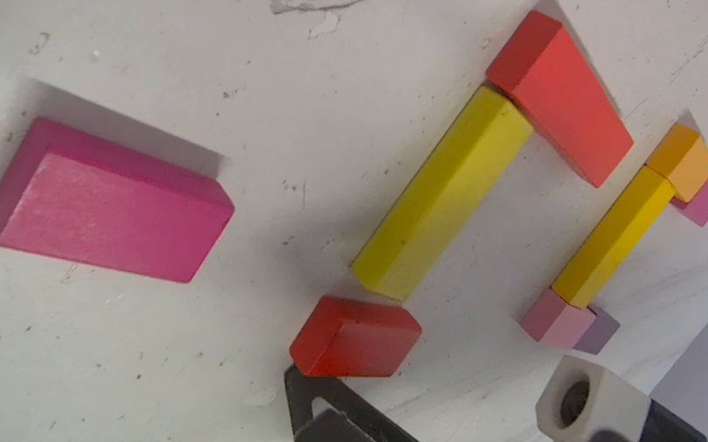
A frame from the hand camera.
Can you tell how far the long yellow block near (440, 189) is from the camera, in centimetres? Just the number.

23.6

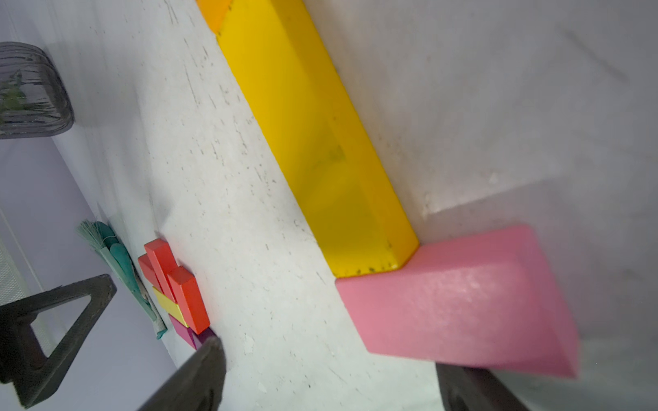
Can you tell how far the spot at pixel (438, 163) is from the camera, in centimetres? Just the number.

7.6

